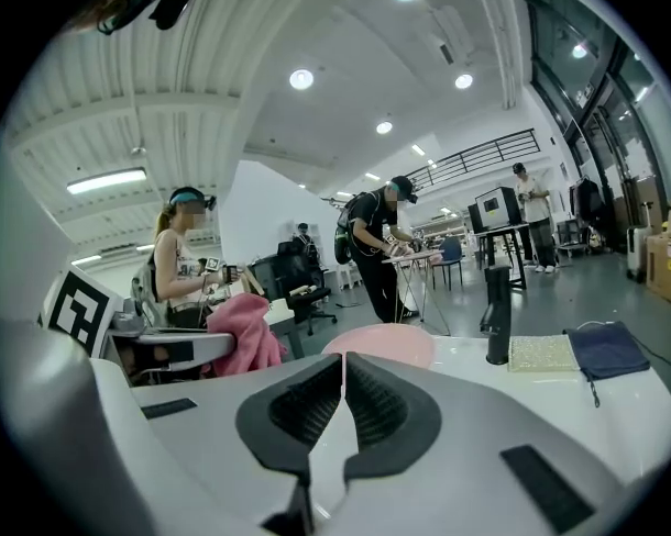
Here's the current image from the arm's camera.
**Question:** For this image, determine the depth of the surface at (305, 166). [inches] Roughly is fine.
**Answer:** 280 inches.

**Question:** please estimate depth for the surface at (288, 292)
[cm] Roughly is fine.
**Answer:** Its depth is about 216 centimetres.

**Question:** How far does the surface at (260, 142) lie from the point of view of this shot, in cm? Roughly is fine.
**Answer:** Roughly 499 centimetres.

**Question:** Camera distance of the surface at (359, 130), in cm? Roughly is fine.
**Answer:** It's roughly 530 centimetres from the lens.

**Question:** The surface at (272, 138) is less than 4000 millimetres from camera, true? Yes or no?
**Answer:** No.

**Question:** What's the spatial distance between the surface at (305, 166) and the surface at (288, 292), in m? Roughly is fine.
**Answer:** ~7.16 metres

